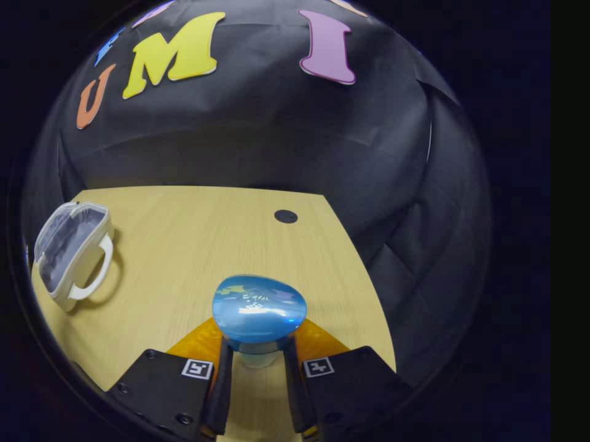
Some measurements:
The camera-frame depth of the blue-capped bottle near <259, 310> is 8.0 centimeters.
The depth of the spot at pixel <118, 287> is 16.7 centimeters.
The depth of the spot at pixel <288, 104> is 37.9 centimeters.
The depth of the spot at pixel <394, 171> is 53.2 centimeters.
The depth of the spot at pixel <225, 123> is 38.7 centimeters.
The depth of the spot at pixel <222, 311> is 7.6 centimeters.
